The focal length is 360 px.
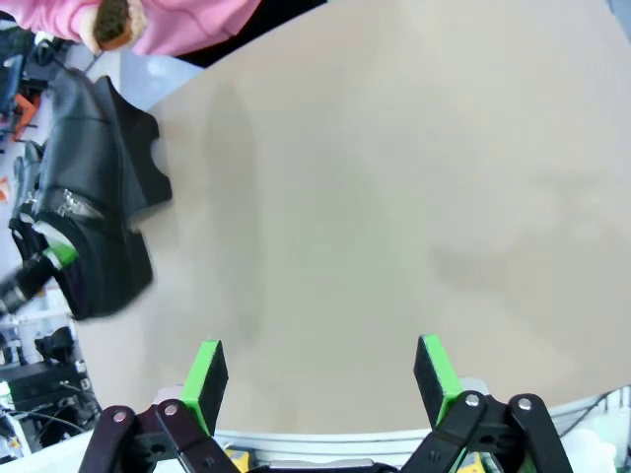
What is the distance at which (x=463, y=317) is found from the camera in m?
0.383

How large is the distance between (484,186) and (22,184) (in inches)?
34.13

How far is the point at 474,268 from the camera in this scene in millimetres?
377

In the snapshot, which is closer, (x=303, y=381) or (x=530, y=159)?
(x=530, y=159)

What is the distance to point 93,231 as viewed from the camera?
0.988ft

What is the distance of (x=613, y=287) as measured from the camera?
11.92 inches

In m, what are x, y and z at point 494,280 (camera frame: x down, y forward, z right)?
(0.042, 0.368, 0.202)

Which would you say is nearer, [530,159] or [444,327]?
[530,159]

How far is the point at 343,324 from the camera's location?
44.9 centimetres

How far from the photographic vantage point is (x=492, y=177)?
14.30 inches

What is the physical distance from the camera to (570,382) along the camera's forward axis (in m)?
0.326

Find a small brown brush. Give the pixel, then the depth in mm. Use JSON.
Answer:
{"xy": [113, 19], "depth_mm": 373}

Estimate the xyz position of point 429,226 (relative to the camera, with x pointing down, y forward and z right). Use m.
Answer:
(-0.020, 0.398, 0.131)

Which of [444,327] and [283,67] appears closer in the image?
[444,327]

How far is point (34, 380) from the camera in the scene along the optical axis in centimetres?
202.8

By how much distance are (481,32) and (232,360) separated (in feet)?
1.908

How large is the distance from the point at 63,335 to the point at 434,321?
3.009 m

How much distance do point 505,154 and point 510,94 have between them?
0.074 m
